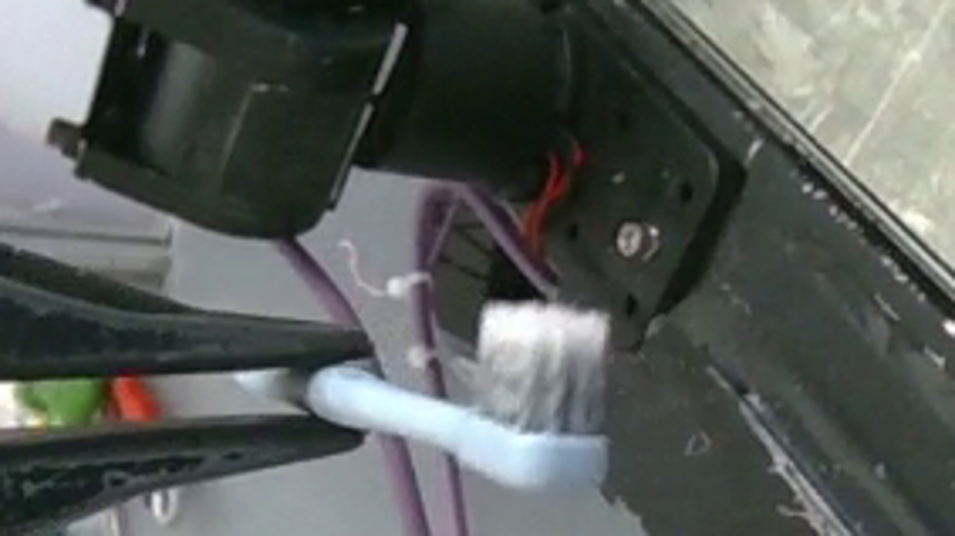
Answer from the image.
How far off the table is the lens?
about 11.2 inches
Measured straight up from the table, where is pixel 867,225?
about 0.0 inches
